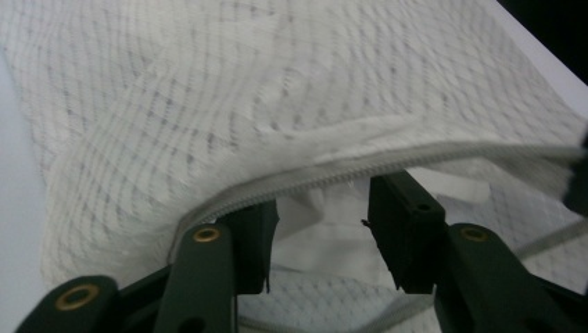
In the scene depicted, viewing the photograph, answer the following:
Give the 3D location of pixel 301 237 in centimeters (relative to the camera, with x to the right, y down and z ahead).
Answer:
(0.3, 2.9, 12.1)

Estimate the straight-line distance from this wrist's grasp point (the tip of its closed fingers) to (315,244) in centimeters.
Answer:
2.5

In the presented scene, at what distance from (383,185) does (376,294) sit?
2.50 inches

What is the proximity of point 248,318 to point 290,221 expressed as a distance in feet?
0.133

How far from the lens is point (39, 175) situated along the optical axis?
0.121 metres

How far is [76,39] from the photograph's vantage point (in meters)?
0.140

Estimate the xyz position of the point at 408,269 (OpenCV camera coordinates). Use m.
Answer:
(0.027, 0.025, 0.071)

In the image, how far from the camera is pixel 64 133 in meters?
0.119

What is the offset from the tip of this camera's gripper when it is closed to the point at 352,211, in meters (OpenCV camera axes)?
(0.015, 0.011, 0.013)

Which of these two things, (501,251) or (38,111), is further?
(38,111)

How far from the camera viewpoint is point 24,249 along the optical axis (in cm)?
11.3

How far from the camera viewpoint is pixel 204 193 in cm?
8.7

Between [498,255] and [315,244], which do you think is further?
[315,244]

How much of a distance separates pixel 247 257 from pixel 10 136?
0.431 ft

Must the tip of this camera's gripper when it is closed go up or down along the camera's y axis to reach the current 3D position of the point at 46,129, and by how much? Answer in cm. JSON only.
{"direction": "up", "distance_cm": 2.3}

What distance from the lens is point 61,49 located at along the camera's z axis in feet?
0.453

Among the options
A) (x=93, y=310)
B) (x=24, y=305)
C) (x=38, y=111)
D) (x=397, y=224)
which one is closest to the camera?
(x=93, y=310)

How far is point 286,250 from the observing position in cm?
12.0

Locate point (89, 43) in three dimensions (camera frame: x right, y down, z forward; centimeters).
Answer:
(-9.5, -5.7, 13.9)

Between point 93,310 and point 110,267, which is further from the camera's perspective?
point 110,267

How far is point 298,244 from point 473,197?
11.1 centimetres

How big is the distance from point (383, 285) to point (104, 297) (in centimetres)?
10.4

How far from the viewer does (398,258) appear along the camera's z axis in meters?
0.075

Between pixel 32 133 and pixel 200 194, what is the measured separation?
0.308ft

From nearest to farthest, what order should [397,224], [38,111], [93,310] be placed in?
1. [93,310]
2. [397,224]
3. [38,111]

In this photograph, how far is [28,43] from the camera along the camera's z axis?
14.0cm

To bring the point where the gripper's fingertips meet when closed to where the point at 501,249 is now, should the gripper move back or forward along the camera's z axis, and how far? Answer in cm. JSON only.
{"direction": "back", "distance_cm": 5.1}
